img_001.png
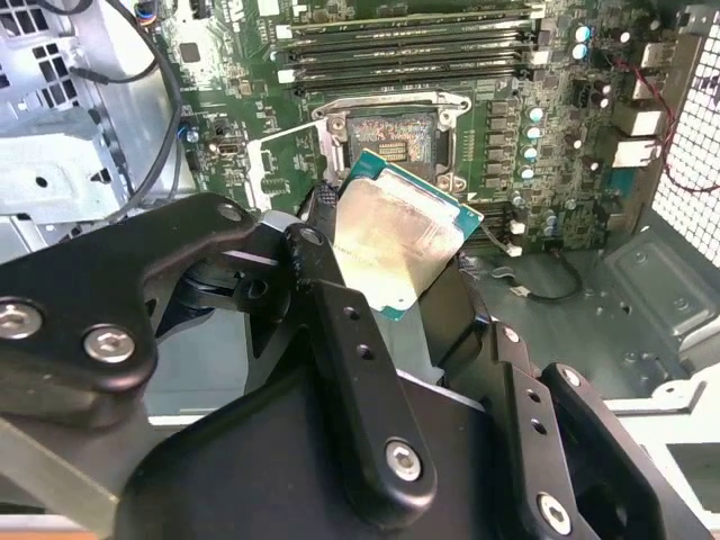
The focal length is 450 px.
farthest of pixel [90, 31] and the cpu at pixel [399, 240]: pixel [90, 31]
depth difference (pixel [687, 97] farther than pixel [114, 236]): 6.5 in
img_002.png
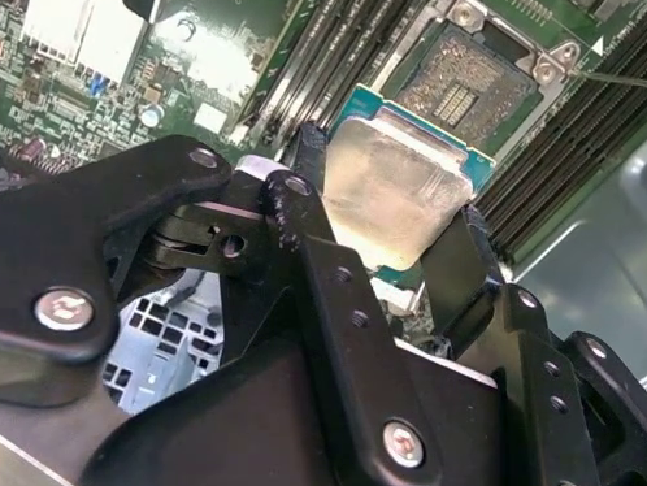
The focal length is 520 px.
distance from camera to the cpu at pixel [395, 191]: 5.6 in
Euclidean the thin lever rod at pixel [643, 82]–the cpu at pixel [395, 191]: 6.3 in
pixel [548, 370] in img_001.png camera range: 4.4 in
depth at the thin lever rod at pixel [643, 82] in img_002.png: 8.7 in
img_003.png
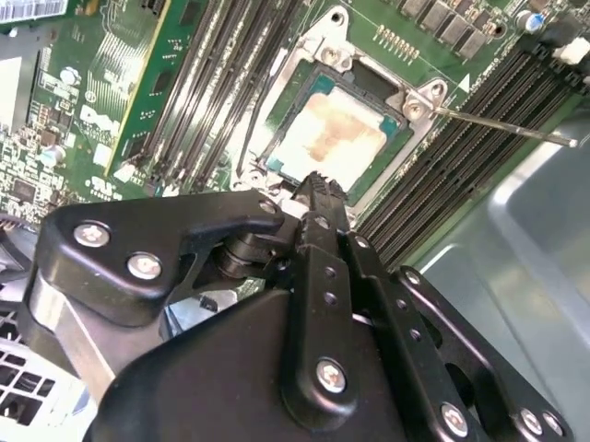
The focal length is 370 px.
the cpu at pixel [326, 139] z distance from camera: 6.9 in
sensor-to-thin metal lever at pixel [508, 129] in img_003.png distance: 5.0 in
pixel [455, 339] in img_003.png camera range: 4.0 in
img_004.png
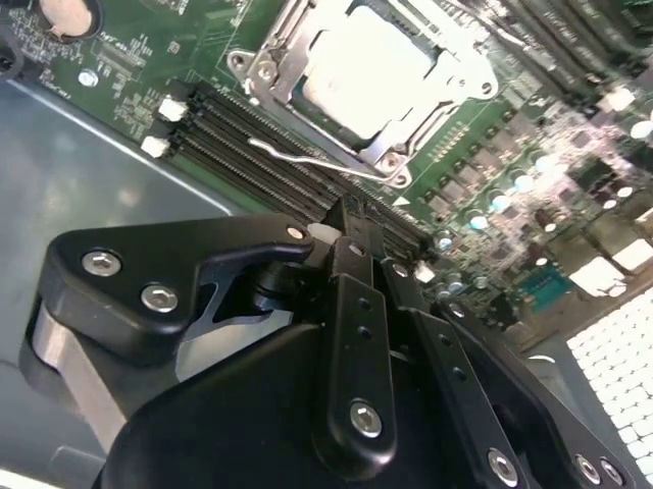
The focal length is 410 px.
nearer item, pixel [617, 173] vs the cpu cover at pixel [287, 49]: the cpu cover at pixel [287, 49]
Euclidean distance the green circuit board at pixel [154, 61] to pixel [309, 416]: 6.7 in
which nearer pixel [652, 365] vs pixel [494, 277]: pixel [652, 365]
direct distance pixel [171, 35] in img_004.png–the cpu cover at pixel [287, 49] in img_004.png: 2.0 in
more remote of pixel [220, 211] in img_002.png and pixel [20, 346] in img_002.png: pixel [220, 211] in img_002.png
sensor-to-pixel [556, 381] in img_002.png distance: 3.5 in
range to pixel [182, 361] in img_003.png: 2.3 in
